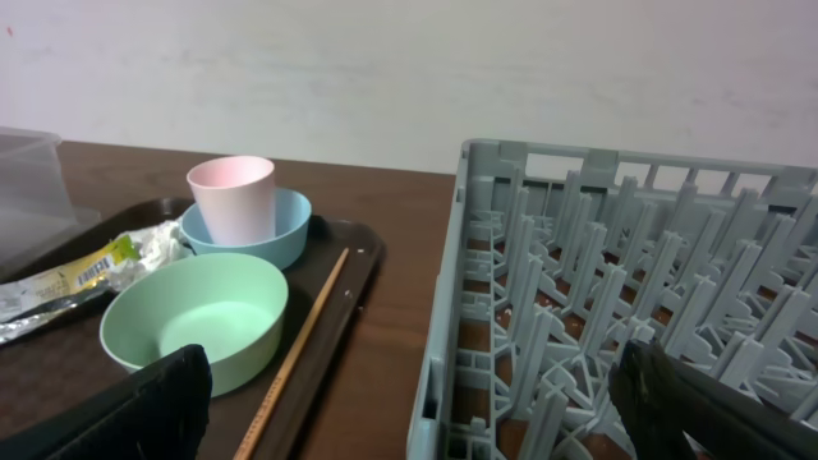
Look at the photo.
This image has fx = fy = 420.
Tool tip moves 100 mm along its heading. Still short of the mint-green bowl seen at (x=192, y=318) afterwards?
yep
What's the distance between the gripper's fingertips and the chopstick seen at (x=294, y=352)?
The gap is 231 mm.
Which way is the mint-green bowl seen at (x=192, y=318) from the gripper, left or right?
It's left for the mint-green bowl seen at (x=192, y=318).
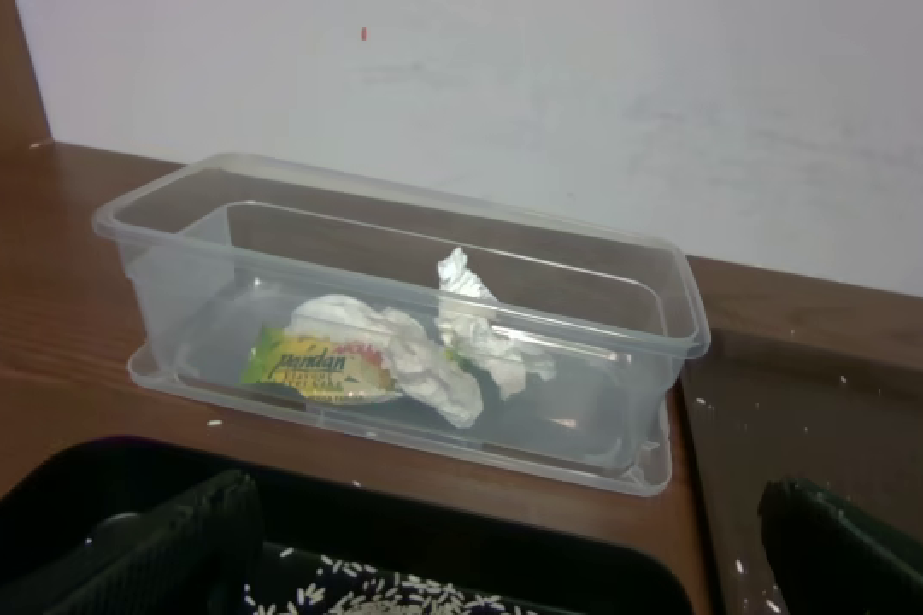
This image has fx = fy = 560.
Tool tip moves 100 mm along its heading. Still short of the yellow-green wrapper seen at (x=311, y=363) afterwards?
yep
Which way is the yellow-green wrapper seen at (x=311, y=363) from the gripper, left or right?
It's left for the yellow-green wrapper seen at (x=311, y=363).
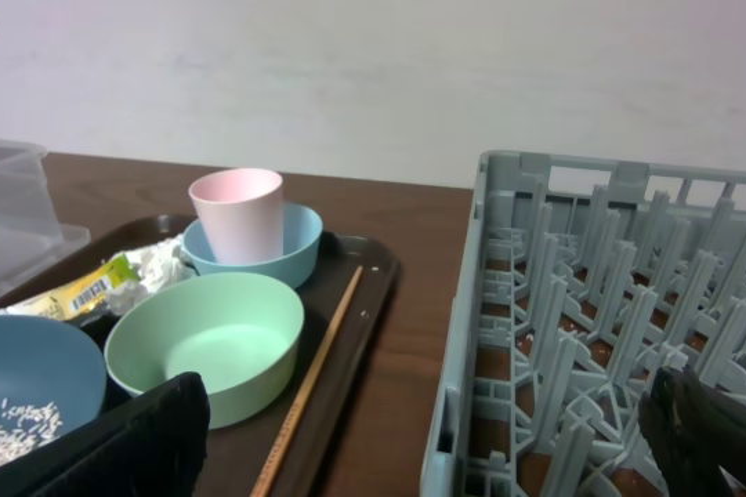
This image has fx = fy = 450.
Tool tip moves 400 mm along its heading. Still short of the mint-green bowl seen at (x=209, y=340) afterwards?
nope
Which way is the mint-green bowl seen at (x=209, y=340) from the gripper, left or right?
It's left for the mint-green bowl seen at (x=209, y=340).
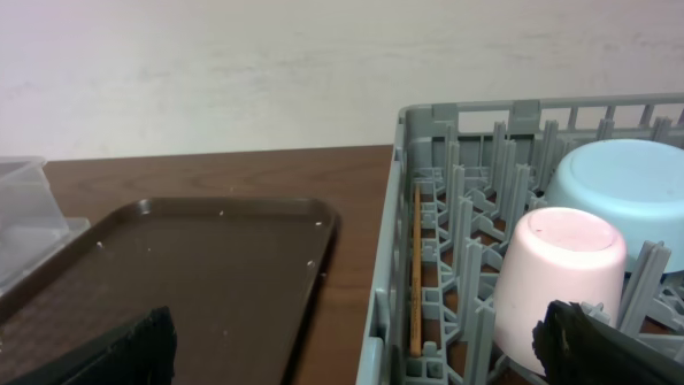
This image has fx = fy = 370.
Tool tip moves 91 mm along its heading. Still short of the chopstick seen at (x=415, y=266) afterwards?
yep
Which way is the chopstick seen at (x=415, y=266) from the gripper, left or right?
It's right for the chopstick seen at (x=415, y=266).
